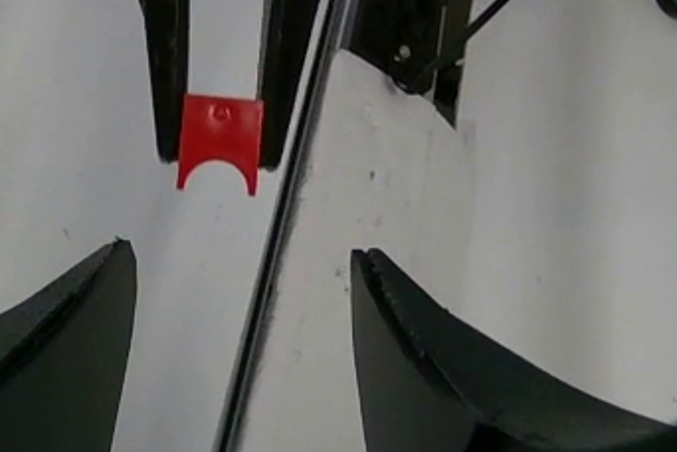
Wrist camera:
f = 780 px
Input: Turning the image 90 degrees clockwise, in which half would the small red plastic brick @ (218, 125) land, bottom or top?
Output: top
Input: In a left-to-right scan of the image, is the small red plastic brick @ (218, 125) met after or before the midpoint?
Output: before
